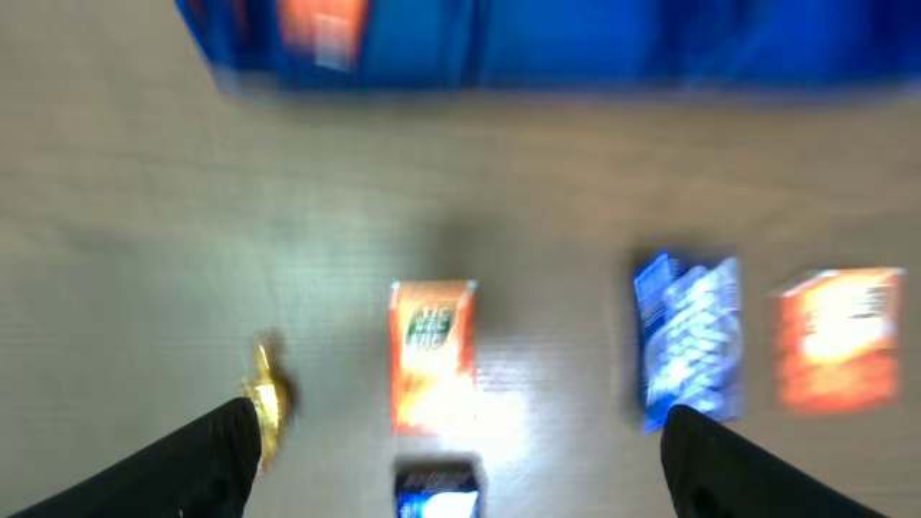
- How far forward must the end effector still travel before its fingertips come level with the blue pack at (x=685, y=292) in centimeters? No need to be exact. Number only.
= 12
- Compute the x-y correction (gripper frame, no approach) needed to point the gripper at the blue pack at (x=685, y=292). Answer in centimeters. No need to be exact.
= right 11 and down 4
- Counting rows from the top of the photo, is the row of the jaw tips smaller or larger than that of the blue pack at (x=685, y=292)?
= larger
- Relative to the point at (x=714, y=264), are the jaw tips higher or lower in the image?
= lower
